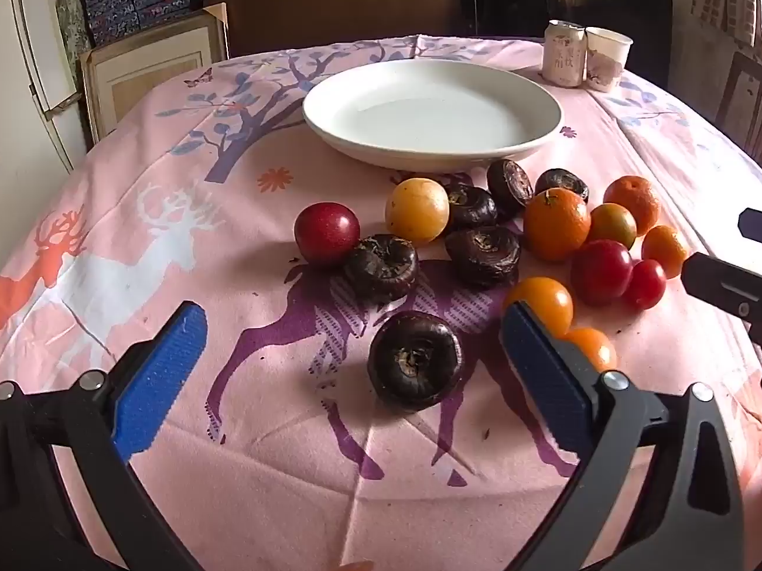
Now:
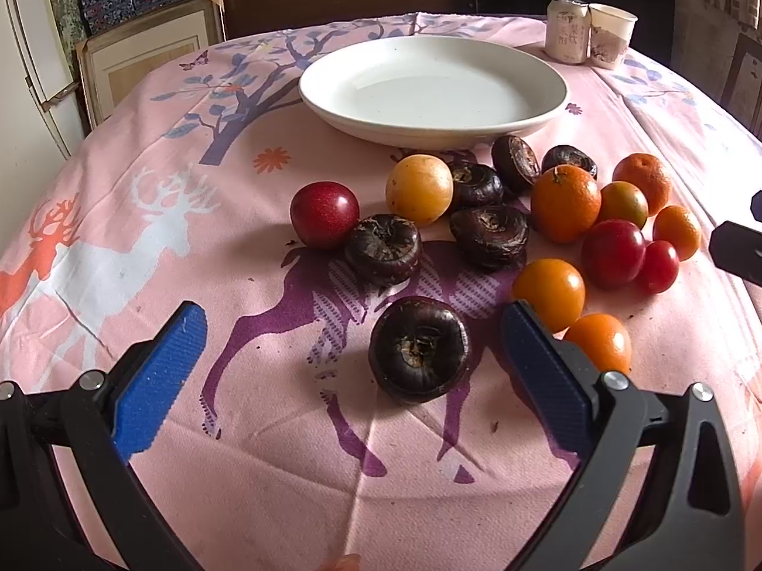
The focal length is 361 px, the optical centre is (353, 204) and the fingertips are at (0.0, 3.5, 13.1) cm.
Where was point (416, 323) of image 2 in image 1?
[411, 335]
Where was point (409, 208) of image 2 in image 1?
[407, 229]
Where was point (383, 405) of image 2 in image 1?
[381, 413]
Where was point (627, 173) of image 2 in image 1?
[617, 195]
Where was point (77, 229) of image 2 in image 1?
[83, 240]
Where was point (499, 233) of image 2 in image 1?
[492, 253]
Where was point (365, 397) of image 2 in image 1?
[364, 405]
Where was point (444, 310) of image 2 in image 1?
[439, 324]
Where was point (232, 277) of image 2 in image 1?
[236, 291]
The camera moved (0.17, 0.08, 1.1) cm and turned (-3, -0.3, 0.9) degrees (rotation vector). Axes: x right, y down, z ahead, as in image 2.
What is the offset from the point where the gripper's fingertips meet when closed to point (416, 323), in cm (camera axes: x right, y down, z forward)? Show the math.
In image 1: (411, 335)
Lens distortion: too large to triangulate
Depth by eye ≈ 13.3 cm
Right of the camera ≈ 2.4 cm
Down from the camera ≈ 4.6 cm
Offset = (right, down, depth) - fingertips = (2.4, 4.6, 13.3) - (0.0, 3.5, 13.1) = (2.4, 1.1, 0.2) cm
Between the fingers? maybe
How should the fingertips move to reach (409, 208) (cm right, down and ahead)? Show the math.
In image 1: (407, 229)
Lens distortion: small
Corrected for the turn = (407, 229) rotated by (3, 0.3, -0.9) degrees = (409, 209)
Parallax in y = 209 - 208 = 1 px, too small to triangulate
Depth by eye ≈ 19.8 cm
Right of the camera = (x - centre x) × depth / focal length = (409 - 353) × 19.8 / 361 = 3.1 cm
Down from the camera = (y - centre y) × depth / focal length = (208 - 204) × 19.8 / 361 = 0.2 cm
Offset = (right, down, depth) - fingertips = (3.1, 0.2, 19.8) - (0.0, 3.5, 13.1) = (3.1, -3.3, 6.7) cm
Between the fingers? no
